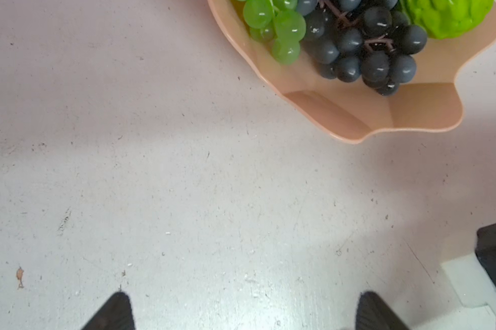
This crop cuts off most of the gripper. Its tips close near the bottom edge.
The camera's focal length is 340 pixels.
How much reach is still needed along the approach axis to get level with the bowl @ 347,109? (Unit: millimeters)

Still 153 mm.

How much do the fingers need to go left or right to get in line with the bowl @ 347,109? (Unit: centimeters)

About 7.5 cm to the right, I think.

